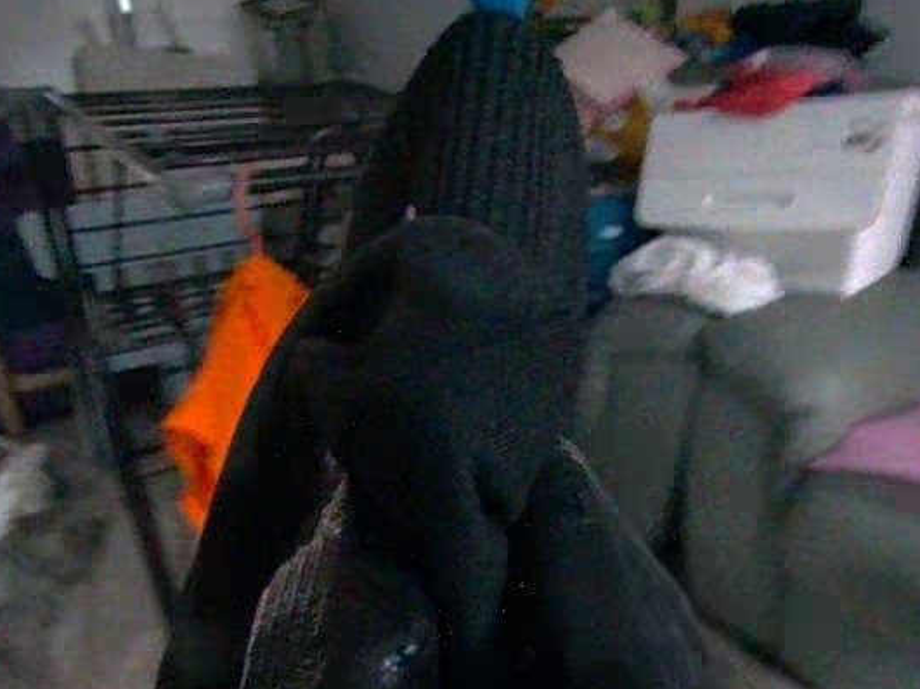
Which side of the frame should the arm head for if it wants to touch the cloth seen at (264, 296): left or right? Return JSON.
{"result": "left"}
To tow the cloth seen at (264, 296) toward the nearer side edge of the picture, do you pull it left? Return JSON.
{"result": "yes"}
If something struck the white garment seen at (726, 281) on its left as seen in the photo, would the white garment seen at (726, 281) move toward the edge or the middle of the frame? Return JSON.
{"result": "the edge"}
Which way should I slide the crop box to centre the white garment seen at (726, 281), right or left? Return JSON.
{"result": "right"}
